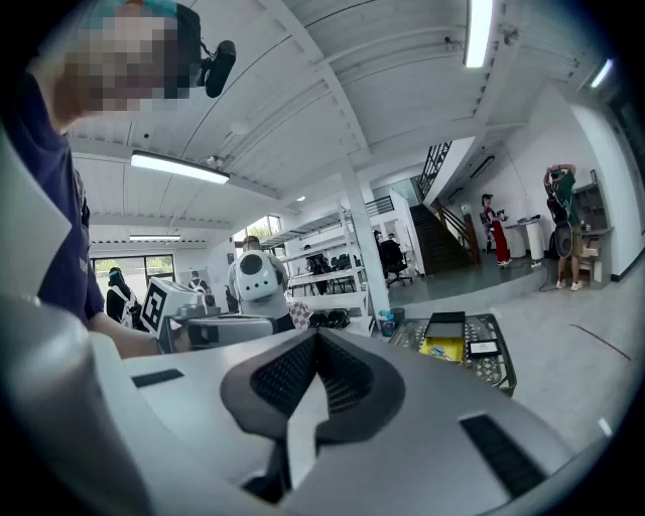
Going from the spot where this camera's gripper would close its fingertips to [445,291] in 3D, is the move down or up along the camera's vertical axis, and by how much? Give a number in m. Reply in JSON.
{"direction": "down", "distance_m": 0.416}

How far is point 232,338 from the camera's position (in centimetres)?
13.5

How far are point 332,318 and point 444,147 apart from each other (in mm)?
3975

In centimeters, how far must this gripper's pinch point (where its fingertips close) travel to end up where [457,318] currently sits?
88.5

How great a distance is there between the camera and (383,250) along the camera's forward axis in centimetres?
302.4

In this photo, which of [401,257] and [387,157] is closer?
[387,157]

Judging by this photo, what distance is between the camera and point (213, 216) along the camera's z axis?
2.884m

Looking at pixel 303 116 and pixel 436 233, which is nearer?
pixel 303 116

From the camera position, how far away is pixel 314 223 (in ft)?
6.465

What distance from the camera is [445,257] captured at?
267.7 cm

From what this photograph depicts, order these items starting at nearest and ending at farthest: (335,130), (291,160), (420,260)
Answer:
(335,130) < (291,160) < (420,260)

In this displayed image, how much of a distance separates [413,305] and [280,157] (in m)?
2.646

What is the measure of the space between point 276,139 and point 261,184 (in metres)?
0.982

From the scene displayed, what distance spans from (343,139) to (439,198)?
10.980 feet

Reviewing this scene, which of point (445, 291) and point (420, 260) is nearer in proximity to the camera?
point (445, 291)

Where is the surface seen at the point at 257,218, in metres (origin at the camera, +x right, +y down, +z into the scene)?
(-1.411, -0.867, 3.138)

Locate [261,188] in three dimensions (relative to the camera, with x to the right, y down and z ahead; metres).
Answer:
(-1.010, -1.154, 2.328)

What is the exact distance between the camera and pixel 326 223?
2096 millimetres

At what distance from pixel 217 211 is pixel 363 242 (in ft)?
9.638

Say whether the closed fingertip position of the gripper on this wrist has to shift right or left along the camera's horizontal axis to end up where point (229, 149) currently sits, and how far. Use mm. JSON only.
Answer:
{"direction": "left", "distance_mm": 1049}

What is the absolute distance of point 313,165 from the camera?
6.963 feet

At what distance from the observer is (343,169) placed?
2.026 metres

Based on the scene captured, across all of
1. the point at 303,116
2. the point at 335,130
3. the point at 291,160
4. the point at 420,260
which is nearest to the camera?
the point at 303,116

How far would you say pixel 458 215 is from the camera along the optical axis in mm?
3175

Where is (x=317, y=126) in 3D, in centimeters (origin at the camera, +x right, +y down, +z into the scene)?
(-4.1, -147.3, 139.1)

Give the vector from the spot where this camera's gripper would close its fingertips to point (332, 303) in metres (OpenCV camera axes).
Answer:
(0.145, 0.560, 1.844)

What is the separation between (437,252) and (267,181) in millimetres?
3671
